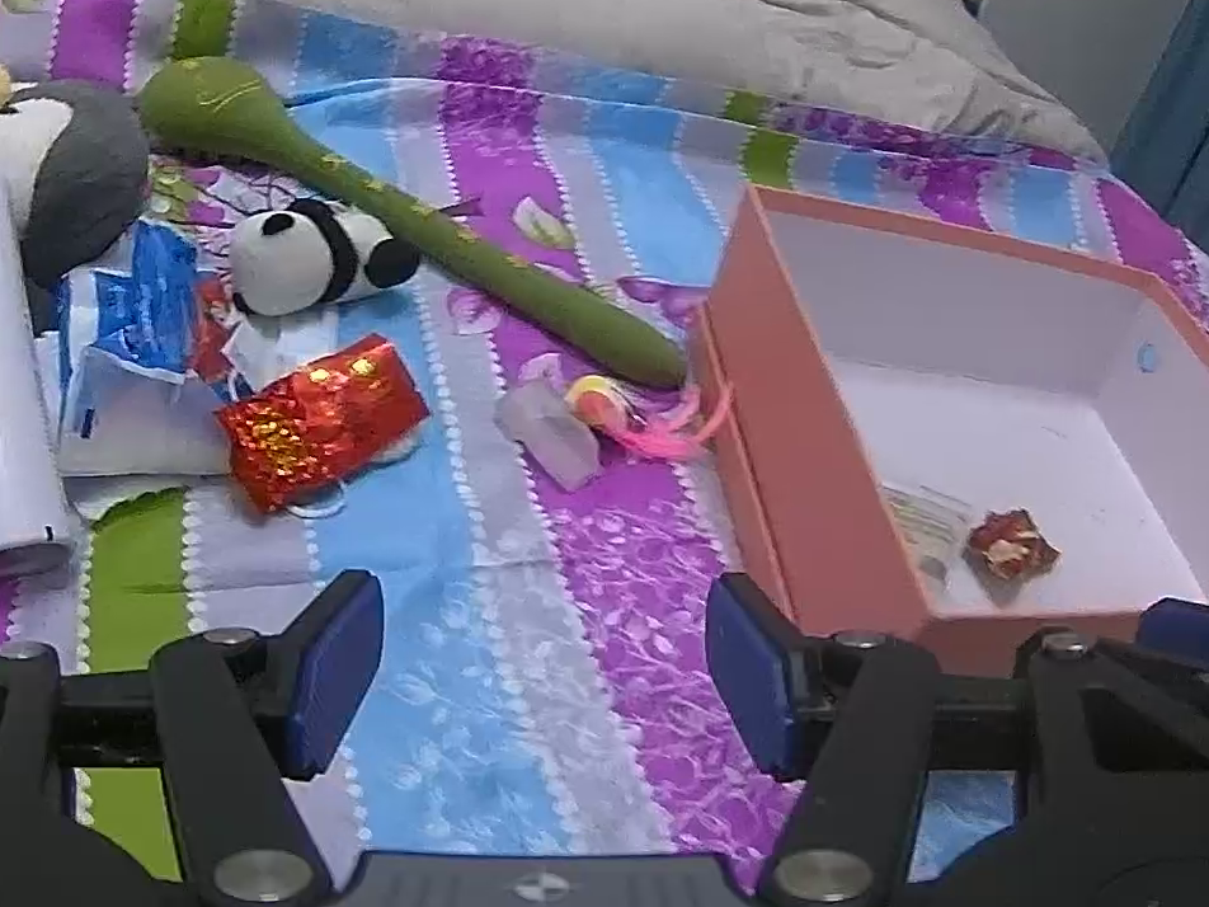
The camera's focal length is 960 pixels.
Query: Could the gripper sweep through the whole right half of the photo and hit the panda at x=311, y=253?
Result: no
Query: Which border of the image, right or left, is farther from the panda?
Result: right
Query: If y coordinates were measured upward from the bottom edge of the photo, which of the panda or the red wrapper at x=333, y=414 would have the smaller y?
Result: the red wrapper
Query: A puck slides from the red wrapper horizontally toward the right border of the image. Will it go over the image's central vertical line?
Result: yes
